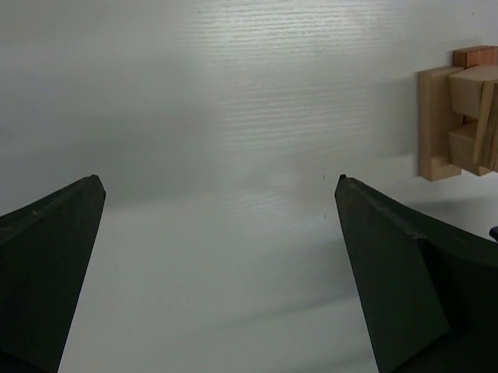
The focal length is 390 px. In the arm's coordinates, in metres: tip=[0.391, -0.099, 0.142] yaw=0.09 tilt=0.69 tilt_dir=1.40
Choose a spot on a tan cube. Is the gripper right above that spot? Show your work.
Tan cube: pixel (466, 84)
Where the gripper would land: (185, 124)
Error right in the picture ≈ 0.199 m
Error up in the picture ≈ 0.026 m
Picture right, in the arm's axes = (cos(yaw), sin(yaw)) = (cos(0.09), sin(0.09)) = (0.996, 0.090)
Picture up, in the arm's axes = (-sin(yaw), cos(yaw)) = (-0.090, 0.996)
Move = error right * picture right + error up * picture up = 0.199 * (0.996, 0.090) + 0.026 * (-0.090, 0.996) = (0.196, 0.044) m
New position = tip + move = (0.391, -0.099) + (0.196, 0.044) = (0.587, -0.055) m
Length of the move = sqrt(0.196^2 + 0.044^2) = 0.201 m
Lined up (within 0.02 m)? 0.201 >= 0.02, so no
